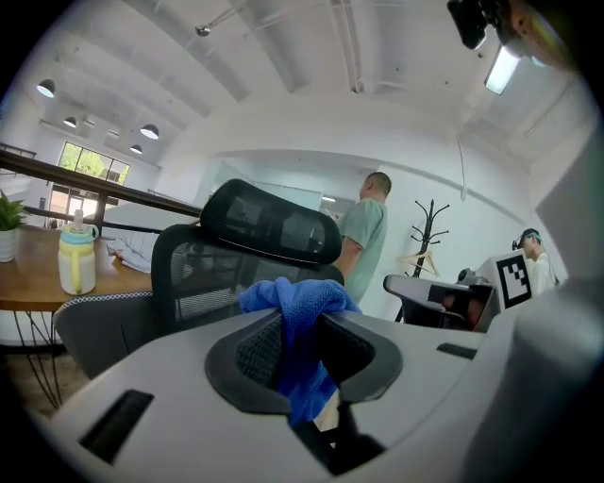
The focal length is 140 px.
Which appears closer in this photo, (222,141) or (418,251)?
(418,251)

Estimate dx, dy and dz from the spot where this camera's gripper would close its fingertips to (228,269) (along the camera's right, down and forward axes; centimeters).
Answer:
(-17.8, 1.8, 20.3)

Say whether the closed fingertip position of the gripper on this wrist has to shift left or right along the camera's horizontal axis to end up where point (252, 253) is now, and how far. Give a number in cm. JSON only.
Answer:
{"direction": "left", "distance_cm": 12.7}

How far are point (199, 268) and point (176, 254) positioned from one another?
0.061 meters

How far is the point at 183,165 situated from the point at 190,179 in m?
0.812

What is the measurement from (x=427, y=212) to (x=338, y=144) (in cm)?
129.5

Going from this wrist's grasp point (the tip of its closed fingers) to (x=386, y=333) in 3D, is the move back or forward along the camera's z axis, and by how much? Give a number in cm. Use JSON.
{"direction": "back", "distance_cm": 4.9}

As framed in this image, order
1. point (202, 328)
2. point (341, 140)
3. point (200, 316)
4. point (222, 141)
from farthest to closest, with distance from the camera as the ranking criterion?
point (222, 141)
point (341, 140)
point (200, 316)
point (202, 328)

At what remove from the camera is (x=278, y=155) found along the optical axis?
2.024 metres

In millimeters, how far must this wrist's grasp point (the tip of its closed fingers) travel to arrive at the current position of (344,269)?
641

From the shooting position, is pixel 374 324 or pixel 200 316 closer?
pixel 374 324

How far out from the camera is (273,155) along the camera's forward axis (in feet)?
6.765

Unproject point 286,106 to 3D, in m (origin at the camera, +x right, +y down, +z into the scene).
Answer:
(-0.252, -2.310, 1.939)

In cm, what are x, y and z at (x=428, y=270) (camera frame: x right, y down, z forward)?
(112.5, 27.5, 99.6)

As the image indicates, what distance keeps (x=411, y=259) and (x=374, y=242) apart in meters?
0.663

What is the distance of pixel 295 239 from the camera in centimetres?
38.7

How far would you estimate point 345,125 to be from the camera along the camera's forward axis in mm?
1548

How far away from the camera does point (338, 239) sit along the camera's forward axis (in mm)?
398

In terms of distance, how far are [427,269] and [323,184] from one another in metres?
3.133

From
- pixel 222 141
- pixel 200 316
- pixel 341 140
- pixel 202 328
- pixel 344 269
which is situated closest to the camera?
pixel 202 328

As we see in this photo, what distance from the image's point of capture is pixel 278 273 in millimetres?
373

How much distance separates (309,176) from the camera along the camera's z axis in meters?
3.696

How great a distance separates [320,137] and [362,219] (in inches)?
61.57

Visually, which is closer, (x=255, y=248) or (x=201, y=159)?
(x=255, y=248)

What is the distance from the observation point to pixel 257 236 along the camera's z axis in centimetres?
33.8

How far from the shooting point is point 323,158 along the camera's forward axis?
5.806 feet

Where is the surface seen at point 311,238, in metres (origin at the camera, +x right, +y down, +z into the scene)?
(0.031, -0.003, 0.401)
